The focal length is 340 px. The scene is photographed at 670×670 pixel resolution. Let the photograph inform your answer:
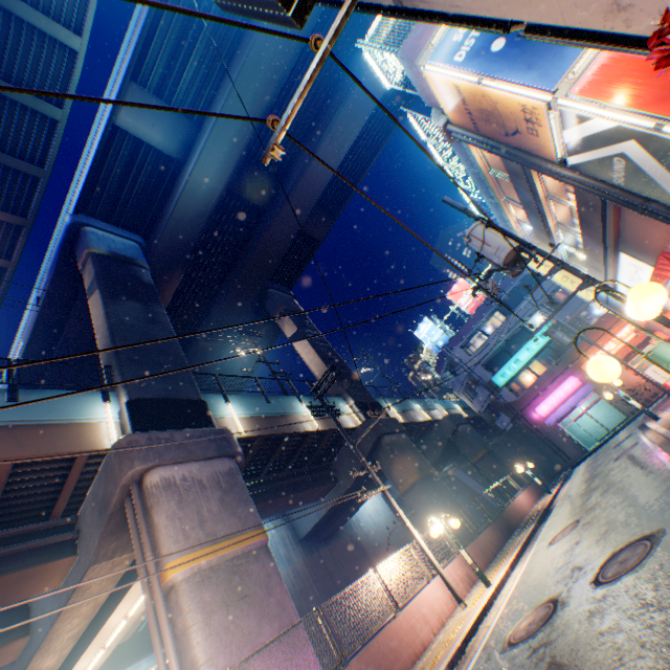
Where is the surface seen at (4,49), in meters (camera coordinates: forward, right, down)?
(14.24, -14.04, -12.13)

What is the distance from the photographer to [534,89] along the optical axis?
825 cm

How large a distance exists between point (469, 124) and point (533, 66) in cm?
324

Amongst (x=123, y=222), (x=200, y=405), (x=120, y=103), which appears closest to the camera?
(x=120, y=103)

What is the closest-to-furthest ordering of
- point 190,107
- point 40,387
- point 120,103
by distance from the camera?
point 120,103
point 190,107
point 40,387

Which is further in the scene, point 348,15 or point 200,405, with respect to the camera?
point 200,405

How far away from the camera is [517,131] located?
32.4 feet

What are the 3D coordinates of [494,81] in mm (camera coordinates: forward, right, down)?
(8969, 4274, -6797)

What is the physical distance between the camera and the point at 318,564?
2228cm

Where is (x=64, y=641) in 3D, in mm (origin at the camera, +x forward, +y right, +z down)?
(12805, -10344, 11704)

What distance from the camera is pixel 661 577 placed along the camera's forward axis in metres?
4.34

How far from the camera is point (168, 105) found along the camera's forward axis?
1905 cm

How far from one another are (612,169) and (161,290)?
2541 cm

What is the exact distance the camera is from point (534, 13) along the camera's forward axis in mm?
2768

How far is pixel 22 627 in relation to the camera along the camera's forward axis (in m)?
12.8

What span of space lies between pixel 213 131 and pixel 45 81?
756 centimetres

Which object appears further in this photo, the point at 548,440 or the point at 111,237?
the point at 548,440

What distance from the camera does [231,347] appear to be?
1240 inches

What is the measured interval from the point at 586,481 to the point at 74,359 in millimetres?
31409

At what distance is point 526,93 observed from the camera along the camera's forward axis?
832 centimetres

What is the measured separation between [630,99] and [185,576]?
15076mm

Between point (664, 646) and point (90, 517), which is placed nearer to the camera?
point (664, 646)

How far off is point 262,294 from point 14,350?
1875 cm
